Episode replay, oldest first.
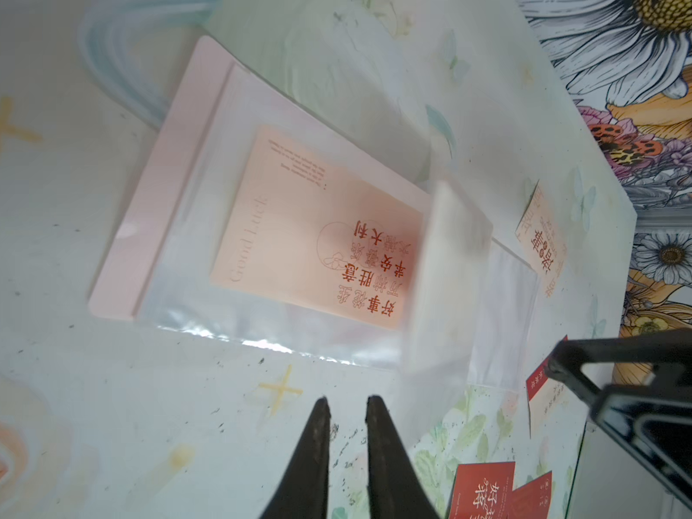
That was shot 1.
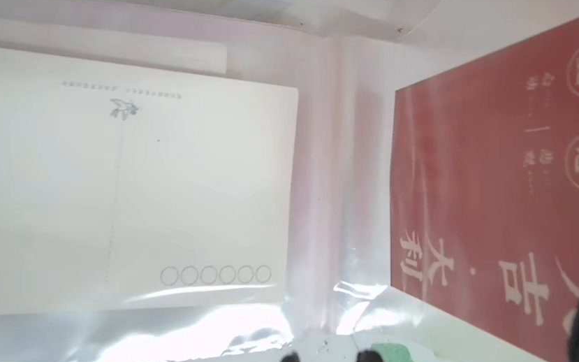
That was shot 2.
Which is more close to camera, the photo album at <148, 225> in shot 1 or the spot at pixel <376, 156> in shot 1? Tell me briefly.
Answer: It's the photo album at <148, 225> in shot 1.
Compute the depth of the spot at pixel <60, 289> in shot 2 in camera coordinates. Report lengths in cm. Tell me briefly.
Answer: The camera is 20.4cm from the spot at pixel <60, 289> in shot 2.
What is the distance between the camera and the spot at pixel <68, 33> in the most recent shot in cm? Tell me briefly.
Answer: It's roughly 20.3cm from the lens.
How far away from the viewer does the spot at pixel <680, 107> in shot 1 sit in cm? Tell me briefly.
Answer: Close to 40.1cm.
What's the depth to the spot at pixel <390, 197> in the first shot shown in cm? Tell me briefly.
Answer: Approximately 22.9cm.
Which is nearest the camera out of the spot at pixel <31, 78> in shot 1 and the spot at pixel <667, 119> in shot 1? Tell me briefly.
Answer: The spot at pixel <31, 78> in shot 1.
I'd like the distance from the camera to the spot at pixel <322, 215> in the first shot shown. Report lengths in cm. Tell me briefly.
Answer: I'd say 20.4cm.
